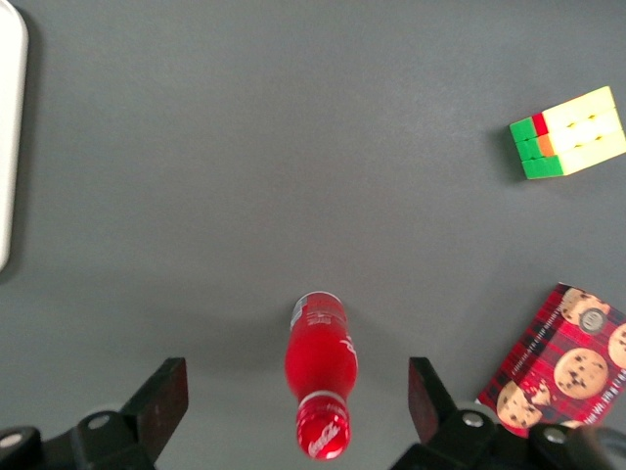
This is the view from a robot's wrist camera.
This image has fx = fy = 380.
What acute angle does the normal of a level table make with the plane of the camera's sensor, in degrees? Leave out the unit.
84

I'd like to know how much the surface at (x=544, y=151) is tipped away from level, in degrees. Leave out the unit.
89

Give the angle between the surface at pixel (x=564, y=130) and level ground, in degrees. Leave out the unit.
2

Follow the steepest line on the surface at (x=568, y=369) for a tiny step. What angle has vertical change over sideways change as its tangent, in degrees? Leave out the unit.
1

